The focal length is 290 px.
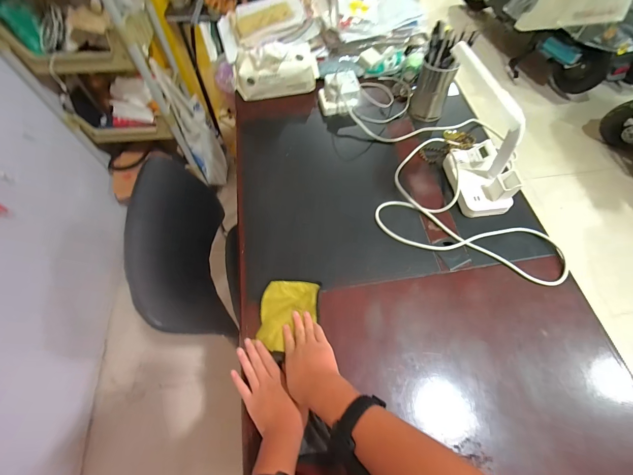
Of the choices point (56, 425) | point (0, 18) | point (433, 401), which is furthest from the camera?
point (56, 425)

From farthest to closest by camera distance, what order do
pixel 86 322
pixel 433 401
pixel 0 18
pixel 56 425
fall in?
pixel 86 322 → pixel 56 425 → pixel 0 18 → pixel 433 401

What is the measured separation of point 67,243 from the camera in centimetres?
115.8

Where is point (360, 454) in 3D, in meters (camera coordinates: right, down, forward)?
(0.051, 0.247, 0.330)

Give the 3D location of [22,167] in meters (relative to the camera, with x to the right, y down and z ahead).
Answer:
(-0.980, -0.234, 0.962)

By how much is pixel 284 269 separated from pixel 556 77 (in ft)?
8.04

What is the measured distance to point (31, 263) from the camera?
3.359 ft

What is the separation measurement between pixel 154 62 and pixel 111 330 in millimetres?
1103

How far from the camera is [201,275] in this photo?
782 mm

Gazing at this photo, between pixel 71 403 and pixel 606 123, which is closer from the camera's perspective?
pixel 71 403

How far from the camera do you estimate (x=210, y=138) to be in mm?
1397

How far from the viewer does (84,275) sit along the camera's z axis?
121.2 cm

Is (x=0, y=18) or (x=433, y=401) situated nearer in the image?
(x=433, y=401)

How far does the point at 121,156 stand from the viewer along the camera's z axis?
1348 mm

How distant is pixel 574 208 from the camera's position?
147.1 centimetres

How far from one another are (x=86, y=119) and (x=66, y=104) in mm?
77

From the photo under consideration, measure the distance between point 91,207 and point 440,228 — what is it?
1392 mm

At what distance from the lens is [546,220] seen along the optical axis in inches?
61.51

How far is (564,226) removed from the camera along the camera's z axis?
4.848 ft

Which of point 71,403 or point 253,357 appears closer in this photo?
point 253,357

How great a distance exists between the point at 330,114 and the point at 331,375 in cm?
69.6

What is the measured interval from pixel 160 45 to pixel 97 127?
43.5 cm

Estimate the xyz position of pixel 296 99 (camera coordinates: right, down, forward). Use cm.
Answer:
(-6.2, -42.6, 89.7)
